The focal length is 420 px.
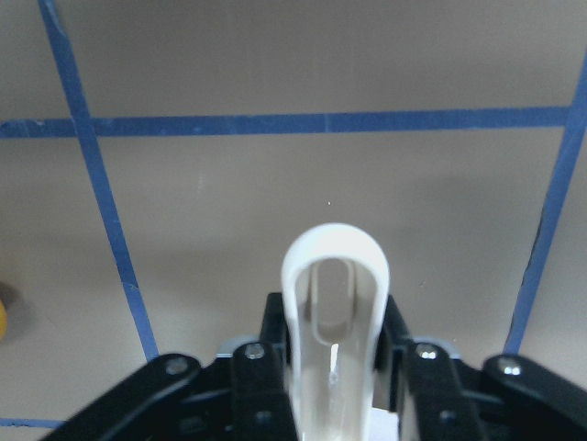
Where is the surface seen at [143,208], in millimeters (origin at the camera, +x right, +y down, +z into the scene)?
(-85, -6, 234)

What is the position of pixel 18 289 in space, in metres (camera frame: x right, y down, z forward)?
(-0.174, 0.044, 0.263)

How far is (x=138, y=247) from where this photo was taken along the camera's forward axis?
24.6 cm

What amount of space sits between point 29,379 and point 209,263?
169mm

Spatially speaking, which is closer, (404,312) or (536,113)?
(536,113)

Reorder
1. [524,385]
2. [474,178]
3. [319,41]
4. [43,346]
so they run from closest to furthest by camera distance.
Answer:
1. [524,385]
2. [319,41]
3. [474,178]
4. [43,346]

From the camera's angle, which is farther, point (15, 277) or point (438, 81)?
point (15, 277)

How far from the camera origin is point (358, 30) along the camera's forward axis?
18.9 centimetres

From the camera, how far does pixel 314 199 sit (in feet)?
0.742

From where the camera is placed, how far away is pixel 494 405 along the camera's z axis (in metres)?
0.102

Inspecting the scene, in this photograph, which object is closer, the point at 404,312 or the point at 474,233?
the point at 474,233

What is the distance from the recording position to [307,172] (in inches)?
8.65

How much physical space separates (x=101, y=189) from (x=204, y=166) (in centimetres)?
6.0

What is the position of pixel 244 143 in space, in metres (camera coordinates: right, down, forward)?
(-0.027, -0.038, 0.215)

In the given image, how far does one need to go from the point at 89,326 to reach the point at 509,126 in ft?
0.885

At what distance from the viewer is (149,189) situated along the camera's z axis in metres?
0.229

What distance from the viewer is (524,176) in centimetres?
21.4

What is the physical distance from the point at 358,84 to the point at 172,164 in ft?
0.337

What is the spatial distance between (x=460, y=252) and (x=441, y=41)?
110mm

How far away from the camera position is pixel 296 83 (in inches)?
7.89

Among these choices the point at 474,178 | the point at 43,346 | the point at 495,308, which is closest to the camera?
the point at 474,178

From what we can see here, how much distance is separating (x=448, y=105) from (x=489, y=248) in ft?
0.276

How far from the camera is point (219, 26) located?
192 millimetres
